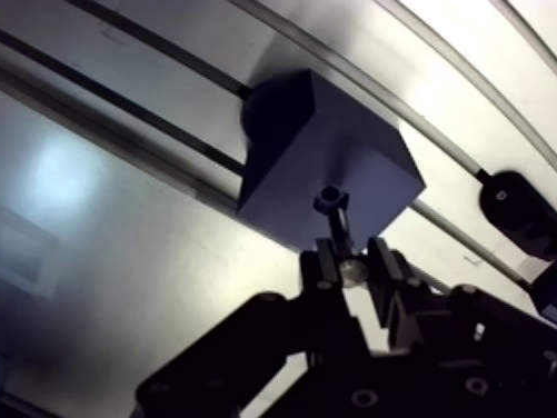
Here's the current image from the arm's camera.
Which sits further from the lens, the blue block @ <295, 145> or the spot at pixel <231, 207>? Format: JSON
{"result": "spot at pixel <231, 207>"}

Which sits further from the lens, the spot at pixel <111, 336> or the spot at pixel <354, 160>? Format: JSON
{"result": "spot at pixel <111, 336>"}

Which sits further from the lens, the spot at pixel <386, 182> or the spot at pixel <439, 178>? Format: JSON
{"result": "spot at pixel <439, 178>"}

